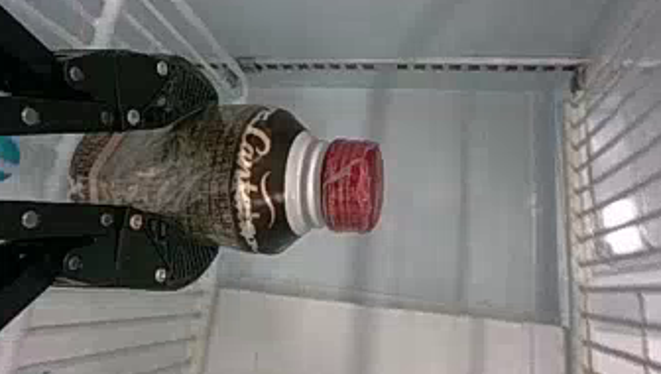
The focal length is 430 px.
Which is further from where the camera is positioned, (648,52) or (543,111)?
(543,111)

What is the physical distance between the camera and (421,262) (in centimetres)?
33.5

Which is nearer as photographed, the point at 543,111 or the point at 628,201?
the point at 628,201

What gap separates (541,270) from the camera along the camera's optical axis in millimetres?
315

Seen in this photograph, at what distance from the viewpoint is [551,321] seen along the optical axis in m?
0.305

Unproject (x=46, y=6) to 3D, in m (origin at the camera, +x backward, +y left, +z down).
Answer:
(-0.196, 0.130, -0.083)

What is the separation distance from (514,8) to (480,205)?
14.8 cm

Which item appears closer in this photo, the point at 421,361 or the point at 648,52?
the point at 648,52

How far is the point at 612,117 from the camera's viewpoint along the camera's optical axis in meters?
0.249

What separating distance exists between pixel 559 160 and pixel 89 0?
0.328m

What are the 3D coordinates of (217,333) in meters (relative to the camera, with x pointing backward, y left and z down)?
(-0.345, 0.088, 0.115)

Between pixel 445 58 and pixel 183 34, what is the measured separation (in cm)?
19.3

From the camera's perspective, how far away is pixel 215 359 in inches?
13.42

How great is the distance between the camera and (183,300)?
34.1 centimetres

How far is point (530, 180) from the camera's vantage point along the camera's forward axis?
33.0 centimetres

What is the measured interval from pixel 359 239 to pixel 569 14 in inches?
8.59

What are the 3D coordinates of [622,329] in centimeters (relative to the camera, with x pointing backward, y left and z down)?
(-22.7, -15.8, 7.7)

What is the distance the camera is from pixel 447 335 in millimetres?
310

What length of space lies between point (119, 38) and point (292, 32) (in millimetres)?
124

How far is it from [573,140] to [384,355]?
21.2 cm

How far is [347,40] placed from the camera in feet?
1.043
